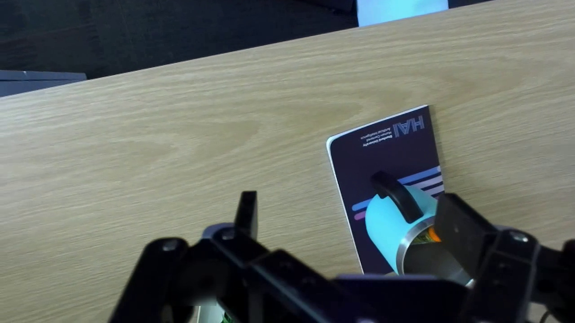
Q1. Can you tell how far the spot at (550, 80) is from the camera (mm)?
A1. 430 mm

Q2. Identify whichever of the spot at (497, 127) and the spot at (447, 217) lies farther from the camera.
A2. The spot at (497, 127)

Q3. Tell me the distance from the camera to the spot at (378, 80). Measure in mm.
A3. 400 mm

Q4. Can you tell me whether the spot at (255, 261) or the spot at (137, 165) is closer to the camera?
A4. The spot at (255, 261)

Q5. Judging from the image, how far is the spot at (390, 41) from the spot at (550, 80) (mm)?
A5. 228 mm

